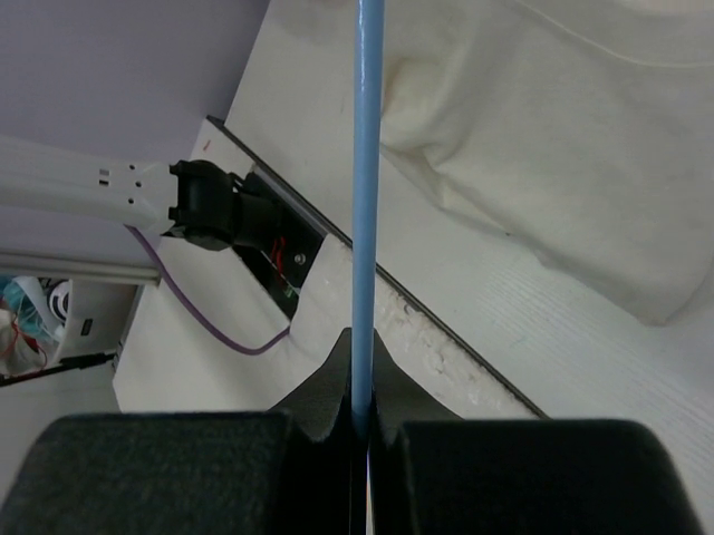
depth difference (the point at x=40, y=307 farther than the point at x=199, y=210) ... 47.7 centimeters.
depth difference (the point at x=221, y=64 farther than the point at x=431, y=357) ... 31.4 centimeters.
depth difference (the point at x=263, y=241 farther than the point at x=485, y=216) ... 18.2 centimeters.
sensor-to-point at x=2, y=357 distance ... 100.8 centimeters.
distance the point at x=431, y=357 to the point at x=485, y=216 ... 13.1 centimeters.
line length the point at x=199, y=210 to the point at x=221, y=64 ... 37.3 centimeters.
